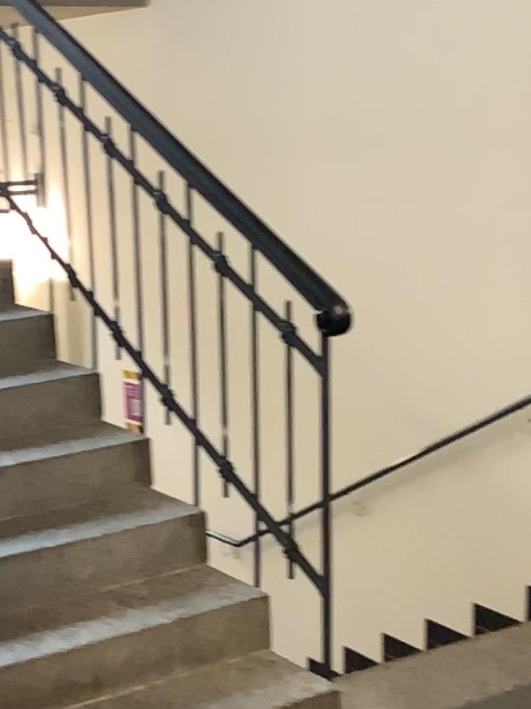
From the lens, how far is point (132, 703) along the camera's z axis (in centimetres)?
318

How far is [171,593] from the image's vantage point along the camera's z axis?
3.52 meters

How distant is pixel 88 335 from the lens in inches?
169

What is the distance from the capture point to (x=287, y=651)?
11.6 feet

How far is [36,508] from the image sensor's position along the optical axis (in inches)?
144

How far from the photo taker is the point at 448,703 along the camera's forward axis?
3496 millimetres

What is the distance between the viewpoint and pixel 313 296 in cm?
314
